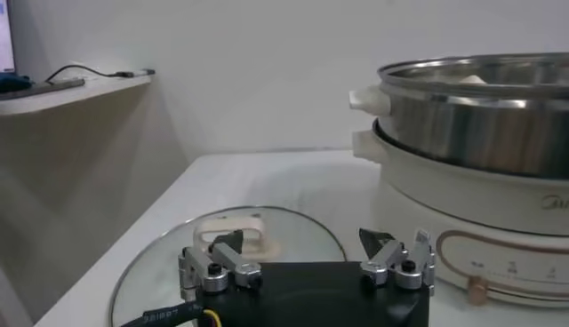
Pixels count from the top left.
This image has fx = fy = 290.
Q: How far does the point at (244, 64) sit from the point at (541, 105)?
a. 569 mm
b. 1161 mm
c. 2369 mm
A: a
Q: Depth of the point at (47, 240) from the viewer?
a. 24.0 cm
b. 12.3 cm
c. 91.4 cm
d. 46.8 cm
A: c
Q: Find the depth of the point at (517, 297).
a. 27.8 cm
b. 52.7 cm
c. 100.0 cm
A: a
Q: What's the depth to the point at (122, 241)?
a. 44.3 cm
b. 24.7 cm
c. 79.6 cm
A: a
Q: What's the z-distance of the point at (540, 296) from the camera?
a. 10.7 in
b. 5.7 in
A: a
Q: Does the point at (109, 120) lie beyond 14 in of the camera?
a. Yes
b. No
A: a
